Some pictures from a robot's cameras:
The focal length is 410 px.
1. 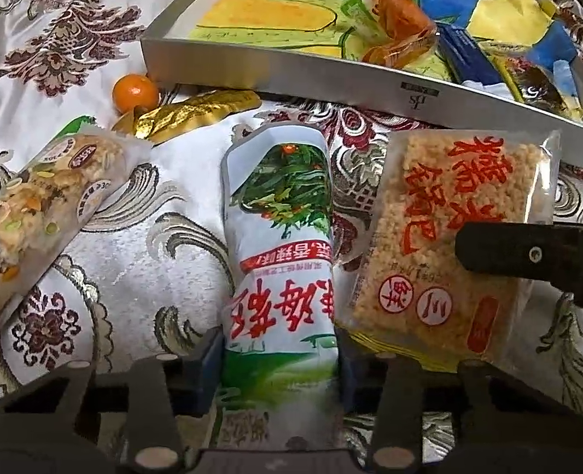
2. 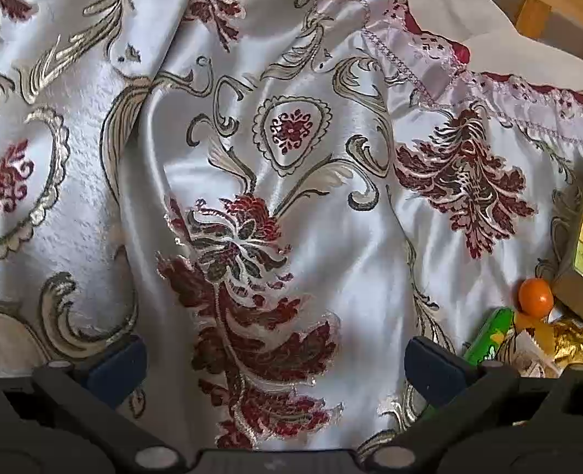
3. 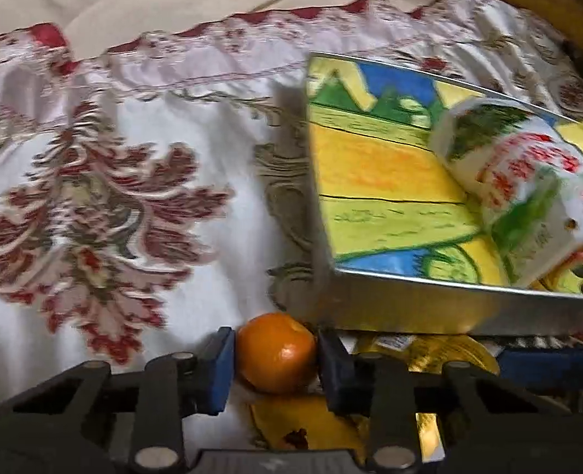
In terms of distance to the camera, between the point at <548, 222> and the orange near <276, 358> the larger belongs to the point at <548, 222>.
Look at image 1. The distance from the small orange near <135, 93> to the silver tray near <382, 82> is sixteen centimetres.
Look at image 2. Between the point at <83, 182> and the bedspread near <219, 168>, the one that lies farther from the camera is the bedspread near <219, 168>.
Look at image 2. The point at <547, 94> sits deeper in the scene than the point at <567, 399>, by thirty-seven centimetres.
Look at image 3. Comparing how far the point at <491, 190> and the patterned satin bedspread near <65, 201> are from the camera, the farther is the point at <491, 190>.
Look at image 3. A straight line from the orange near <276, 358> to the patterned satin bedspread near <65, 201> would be thirteen centimetres long.
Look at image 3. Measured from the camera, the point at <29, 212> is eighteen centimetres away.
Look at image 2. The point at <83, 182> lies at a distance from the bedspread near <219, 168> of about twelve centimetres.
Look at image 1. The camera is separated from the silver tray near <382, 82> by twenty-three centimetres.
